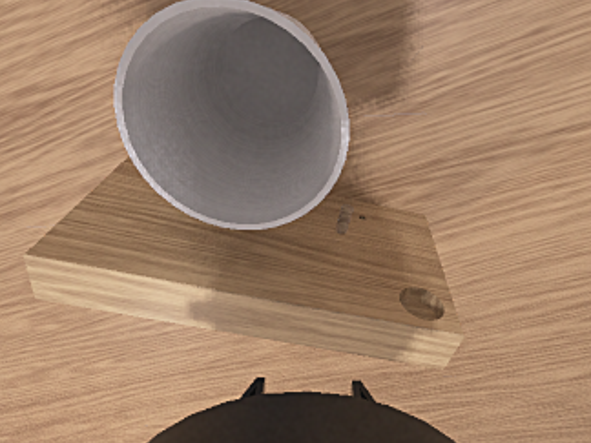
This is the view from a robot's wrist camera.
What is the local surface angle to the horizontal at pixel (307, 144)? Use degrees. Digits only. 82
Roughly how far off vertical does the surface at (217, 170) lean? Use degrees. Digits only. 8
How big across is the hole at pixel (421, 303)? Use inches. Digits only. 1.0
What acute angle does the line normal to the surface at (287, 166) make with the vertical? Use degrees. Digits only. 82
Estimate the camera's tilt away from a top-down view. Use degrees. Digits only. 33
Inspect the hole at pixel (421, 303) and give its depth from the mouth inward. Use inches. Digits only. 0.4
